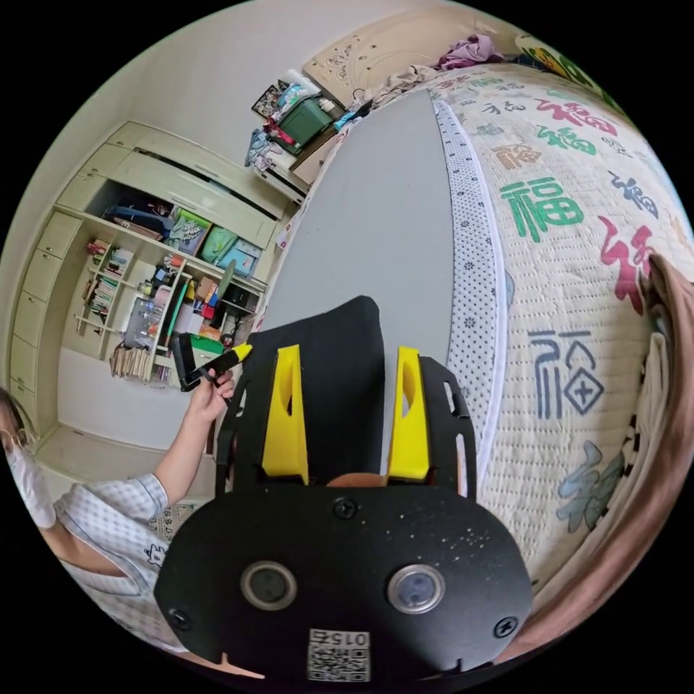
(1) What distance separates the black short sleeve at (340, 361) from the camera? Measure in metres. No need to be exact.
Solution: Depth: 0.25 metres.
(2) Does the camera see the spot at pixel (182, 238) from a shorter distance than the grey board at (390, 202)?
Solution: No.
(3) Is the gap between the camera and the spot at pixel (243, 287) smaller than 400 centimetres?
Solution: Yes.
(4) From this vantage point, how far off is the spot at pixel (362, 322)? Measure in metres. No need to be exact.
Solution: 0.24 metres or so.
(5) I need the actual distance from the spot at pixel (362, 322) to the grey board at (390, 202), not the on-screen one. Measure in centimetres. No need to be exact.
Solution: Somewhere around 24 centimetres.
